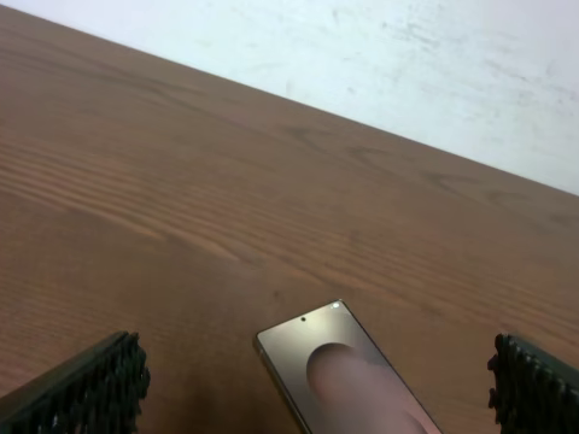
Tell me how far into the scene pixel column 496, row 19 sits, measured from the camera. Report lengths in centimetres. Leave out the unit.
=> 48.3
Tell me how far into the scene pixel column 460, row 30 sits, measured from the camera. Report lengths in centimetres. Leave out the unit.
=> 49.7
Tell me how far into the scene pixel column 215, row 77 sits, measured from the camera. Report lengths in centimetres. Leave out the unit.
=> 57.7
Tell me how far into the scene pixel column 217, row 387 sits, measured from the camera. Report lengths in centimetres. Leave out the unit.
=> 23.9
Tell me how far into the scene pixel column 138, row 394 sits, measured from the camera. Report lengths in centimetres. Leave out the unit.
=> 10.1
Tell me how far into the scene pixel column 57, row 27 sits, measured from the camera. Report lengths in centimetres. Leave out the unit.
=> 56.9
